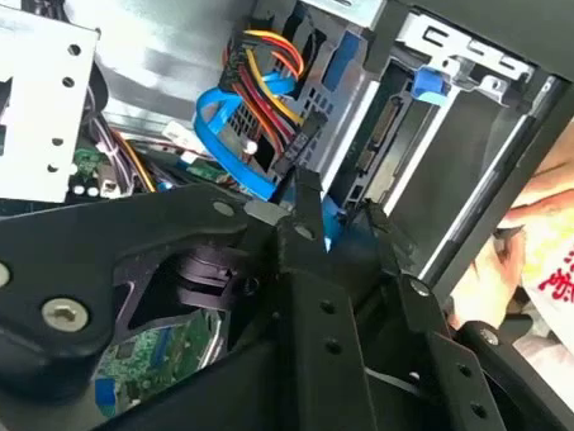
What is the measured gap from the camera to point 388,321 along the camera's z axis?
0.119m

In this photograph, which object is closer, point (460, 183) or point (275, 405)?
point (275, 405)

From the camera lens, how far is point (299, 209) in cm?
13.0

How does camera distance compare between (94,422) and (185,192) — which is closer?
(94,422)

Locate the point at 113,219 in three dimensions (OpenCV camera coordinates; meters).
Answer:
(-0.031, 0.001, 0.091)

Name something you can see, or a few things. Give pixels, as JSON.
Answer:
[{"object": "blue wire", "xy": [210, 129]}]

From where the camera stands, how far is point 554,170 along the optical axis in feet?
1.550

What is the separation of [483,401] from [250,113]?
0.241 meters

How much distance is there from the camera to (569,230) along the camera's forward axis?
728 millimetres

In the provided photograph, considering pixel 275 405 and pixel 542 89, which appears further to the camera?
pixel 542 89

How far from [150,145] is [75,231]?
0.220m

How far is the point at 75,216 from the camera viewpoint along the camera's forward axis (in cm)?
8.7

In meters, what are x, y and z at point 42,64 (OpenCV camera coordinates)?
(-0.071, -0.044, 0.150)

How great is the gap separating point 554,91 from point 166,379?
35.8cm

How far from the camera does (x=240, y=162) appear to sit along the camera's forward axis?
19.5cm

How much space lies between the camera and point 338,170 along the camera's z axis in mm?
244

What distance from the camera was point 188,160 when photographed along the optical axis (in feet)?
1.003

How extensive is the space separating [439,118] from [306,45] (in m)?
0.083
